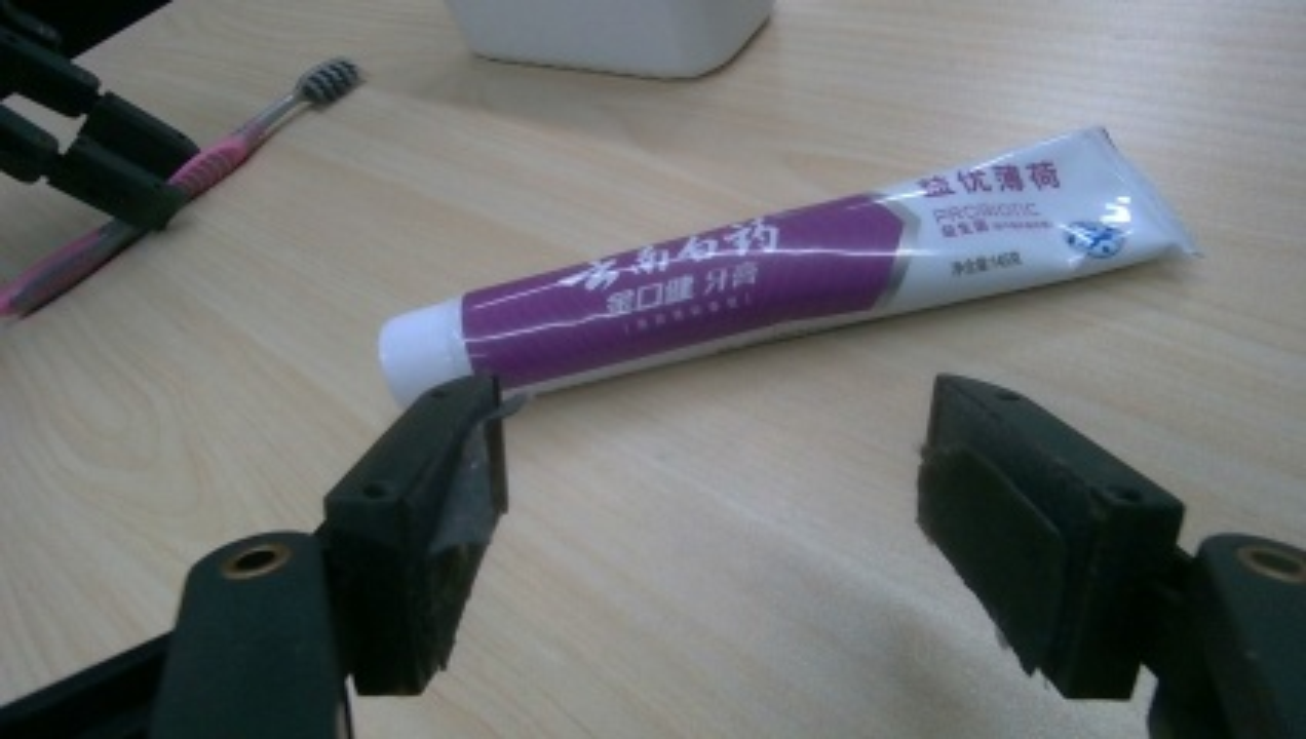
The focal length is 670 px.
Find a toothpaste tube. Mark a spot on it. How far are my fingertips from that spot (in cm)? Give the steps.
Where the fingertips would meet: at (704, 408), depth ~ 11.2 cm
Toothpaste tube: at (1039, 217), depth ~ 16.5 cm
Ahead = object depth - fingertip depth = 16.5 - 11.2 = 5.3 cm
Right of the fingertips ~ 8.7 cm
Down from the fingertips ~ -4.4 cm
Distance = sqrt(ahead**2 + right**2 + down**2) = sqrt(5.3**2 + 8.7**2 + (-4.4)**2) = 11.1 cm
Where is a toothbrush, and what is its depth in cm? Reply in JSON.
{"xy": [334, 78], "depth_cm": 32.7}
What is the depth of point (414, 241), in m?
0.24
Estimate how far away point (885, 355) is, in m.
0.17
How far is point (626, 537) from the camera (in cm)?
15.5
